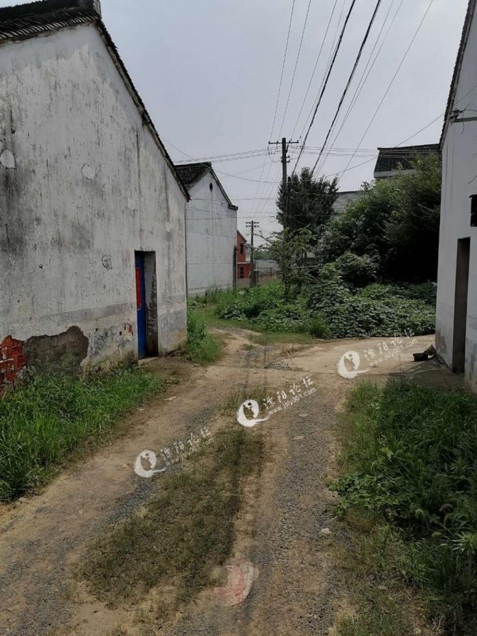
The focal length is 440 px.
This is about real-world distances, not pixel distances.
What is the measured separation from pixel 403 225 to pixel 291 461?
16.7 meters

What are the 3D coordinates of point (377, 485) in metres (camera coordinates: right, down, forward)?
(1.18, 1.42, 3.70)

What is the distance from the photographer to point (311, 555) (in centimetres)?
306

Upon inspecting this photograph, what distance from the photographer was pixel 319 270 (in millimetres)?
19438

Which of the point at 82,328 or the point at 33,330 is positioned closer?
the point at 33,330

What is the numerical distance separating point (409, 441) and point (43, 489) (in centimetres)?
350

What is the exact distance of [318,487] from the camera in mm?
3986

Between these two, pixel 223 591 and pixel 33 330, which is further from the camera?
pixel 33 330

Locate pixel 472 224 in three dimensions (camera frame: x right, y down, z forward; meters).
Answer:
(2.91, -1.16, 5.43)

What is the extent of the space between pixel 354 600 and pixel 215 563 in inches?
36.0

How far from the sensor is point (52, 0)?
7.68m

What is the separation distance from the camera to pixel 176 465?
14.7 feet

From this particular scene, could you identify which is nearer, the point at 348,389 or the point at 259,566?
the point at 259,566

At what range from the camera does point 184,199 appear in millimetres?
10070

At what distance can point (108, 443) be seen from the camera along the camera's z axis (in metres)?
5.04

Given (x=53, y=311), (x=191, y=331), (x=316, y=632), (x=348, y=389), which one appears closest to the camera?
(x=316, y=632)

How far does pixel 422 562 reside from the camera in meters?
2.84

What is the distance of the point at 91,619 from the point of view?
252 centimetres

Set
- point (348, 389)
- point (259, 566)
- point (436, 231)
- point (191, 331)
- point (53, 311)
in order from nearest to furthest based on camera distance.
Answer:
point (259, 566) → point (53, 311) → point (348, 389) → point (191, 331) → point (436, 231)

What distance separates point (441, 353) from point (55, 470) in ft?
24.8

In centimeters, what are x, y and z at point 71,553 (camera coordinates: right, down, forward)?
(-120, 168, 312)

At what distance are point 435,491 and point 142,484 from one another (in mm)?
2554

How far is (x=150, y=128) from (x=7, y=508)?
277 inches
